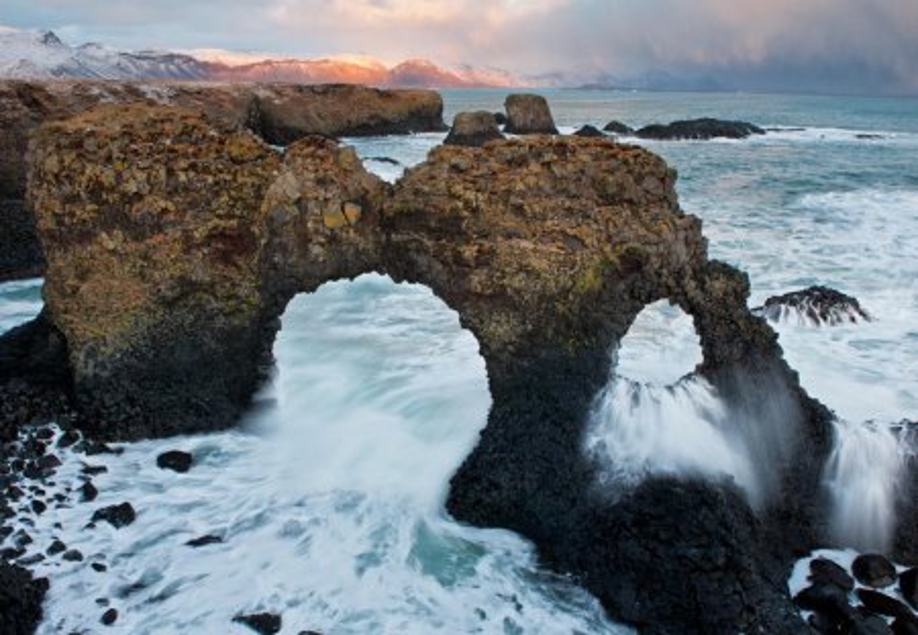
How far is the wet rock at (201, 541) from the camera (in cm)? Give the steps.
Edges: (185, 544), (221, 537)
True size: about 39.8 cm
Size in pixels = sqrt((221 - 185)^2 + (544 - 537)^2) = 37 px
Focal length: about 790 px
Distance from the camera = focal length * true size / size in pixels = 790 * 39.8 / 37 = 849.8 cm
